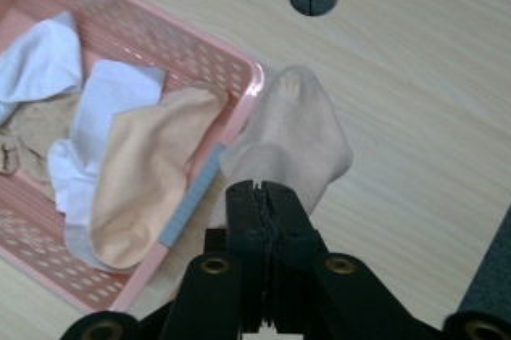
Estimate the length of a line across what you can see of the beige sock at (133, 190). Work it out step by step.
Physical size ≈ 15.8 cm
Edge pixels: (101, 260), (179, 90)
Size in the image = √((179 − 101)² + (260 − 90)²) = 187 px
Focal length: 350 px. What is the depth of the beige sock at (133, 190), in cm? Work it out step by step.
Depth = focal length × physical size ÷ size in the image = 350 × 15.8 ÷ 187 = 29.6 cm
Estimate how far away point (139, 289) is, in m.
0.234
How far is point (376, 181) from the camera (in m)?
0.316
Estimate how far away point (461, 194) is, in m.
0.310
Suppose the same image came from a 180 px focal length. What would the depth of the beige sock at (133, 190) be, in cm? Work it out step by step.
Depth = focal length × physical size ÷ size in the image = 180 × 15.8 ÷ 187 = 15.2 cm
